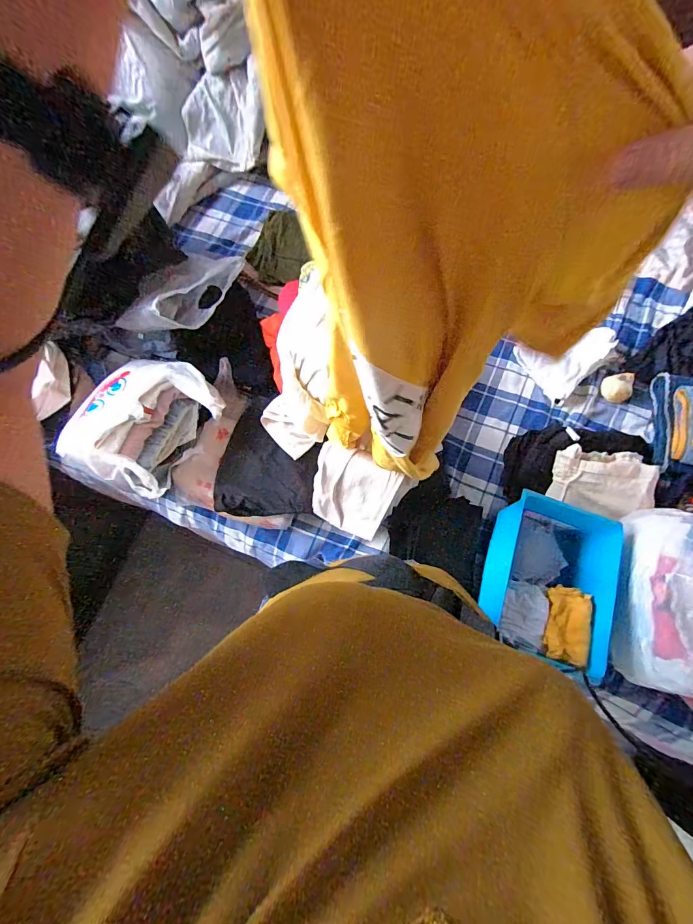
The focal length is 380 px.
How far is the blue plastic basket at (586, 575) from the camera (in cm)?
70.0
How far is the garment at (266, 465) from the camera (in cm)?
79.7
